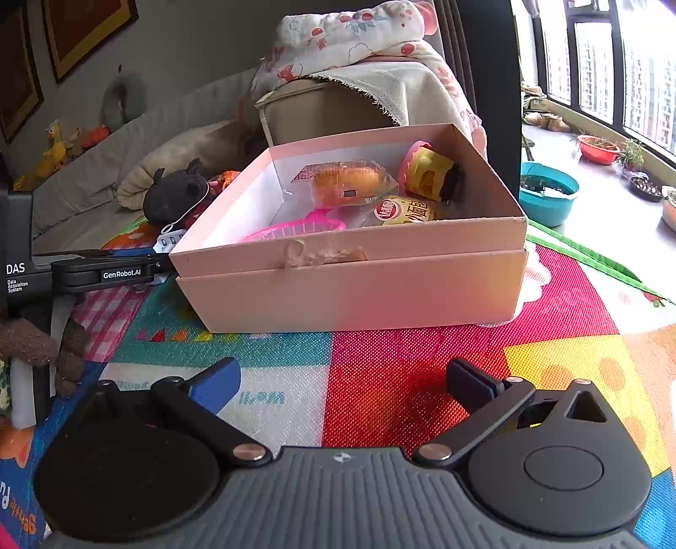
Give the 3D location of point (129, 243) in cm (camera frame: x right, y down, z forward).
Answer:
(-30.2, -5.9, 37.1)

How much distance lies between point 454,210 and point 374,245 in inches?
5.87

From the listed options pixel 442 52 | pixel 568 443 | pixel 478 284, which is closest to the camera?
pixel 568 443

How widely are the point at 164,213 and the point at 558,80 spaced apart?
3538 mm

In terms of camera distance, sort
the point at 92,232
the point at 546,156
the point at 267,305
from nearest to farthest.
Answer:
1. the point at 267,305
2. the point at 92,232
3. the point at 546,156

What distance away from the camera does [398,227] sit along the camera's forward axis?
0.138 meters

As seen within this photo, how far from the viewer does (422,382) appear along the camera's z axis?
0.151 metres

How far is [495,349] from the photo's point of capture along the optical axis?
0.513 feet

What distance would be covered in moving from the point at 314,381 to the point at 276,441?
0.039 meters

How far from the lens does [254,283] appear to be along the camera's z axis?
16.7 cm

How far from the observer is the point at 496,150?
861 mm

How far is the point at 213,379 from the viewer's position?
0.338 ft

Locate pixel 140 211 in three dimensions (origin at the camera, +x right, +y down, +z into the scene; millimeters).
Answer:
(-556, -202, 721)

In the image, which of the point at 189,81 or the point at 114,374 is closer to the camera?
the point at 114,374

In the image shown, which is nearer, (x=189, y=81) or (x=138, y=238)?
(x=138, y=238)

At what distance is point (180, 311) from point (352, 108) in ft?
1.041

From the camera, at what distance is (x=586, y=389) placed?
7.2 centimetres

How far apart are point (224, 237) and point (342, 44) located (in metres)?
0.370

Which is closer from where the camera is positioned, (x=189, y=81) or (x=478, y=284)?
(x=478, y=284)

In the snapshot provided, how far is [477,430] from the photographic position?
63 mm

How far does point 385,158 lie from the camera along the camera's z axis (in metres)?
0.297

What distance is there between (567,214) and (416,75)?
1.076 metres

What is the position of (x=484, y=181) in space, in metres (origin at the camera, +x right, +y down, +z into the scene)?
(0.096, -0.069, 0.189)
